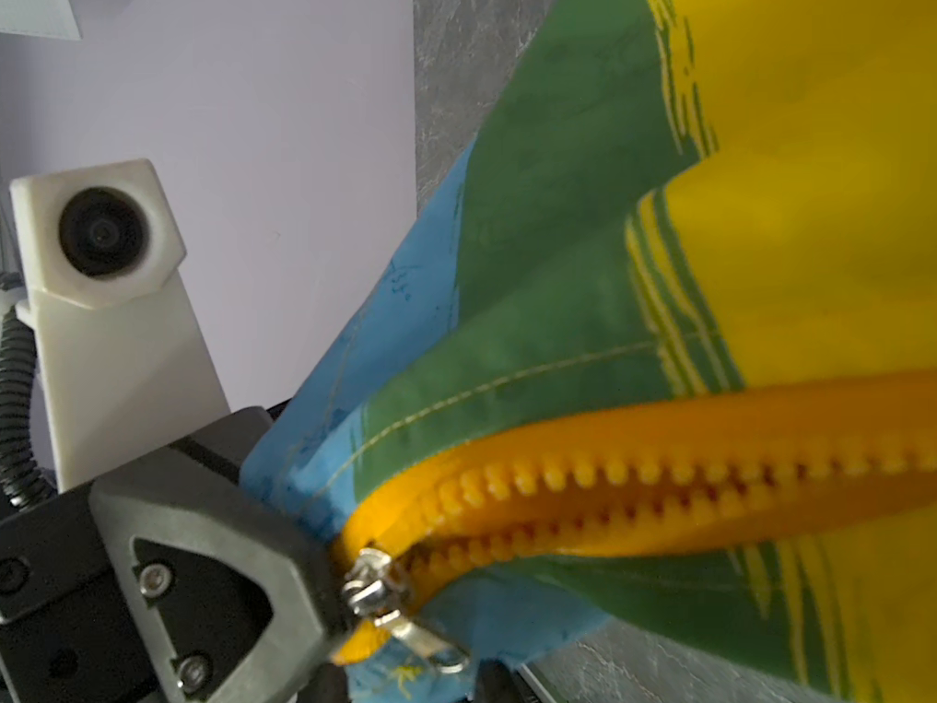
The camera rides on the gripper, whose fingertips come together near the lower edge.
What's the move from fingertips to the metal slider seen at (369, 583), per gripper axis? 0.5cm left, 1.4cm up and 0.8cm forward, relative to the hand.
